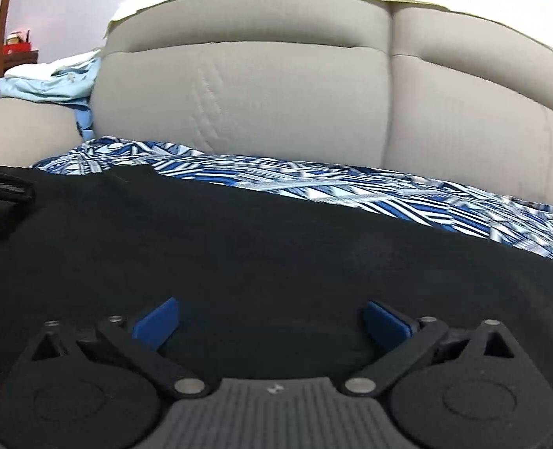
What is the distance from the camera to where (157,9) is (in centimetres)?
51.1

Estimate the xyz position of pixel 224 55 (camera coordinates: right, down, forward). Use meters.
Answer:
(-0.102, -0.330, 0.498)

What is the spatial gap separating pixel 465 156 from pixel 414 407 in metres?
0.53

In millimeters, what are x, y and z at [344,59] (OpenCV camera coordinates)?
(125, -310, 474)

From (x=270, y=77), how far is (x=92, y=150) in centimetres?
39.1

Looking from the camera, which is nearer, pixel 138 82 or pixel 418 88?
pixel 418 88

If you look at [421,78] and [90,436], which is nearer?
[90,436]

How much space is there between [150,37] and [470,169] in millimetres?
738

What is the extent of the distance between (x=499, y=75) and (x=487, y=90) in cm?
6.4

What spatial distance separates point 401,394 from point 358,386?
0.01 meters

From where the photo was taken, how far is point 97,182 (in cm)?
25.5

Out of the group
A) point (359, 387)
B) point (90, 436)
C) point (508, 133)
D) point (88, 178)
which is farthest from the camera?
point (508, 133)

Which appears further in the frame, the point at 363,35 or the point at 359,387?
the point at 363,35

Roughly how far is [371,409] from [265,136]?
0.50 meters

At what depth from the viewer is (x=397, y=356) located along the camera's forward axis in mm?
67

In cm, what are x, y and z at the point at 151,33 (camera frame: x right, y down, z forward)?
(-29.1, -45.1, 53.3)

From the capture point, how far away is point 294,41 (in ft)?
1.63

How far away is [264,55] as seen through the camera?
488 mm

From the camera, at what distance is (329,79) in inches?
18.72

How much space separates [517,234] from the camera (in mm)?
244

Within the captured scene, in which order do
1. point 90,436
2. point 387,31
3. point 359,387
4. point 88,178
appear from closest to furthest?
point 90,436, point 359,387, point 88,178, point 387,31

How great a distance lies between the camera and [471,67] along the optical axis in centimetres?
42.6

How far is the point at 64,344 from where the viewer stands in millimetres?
67
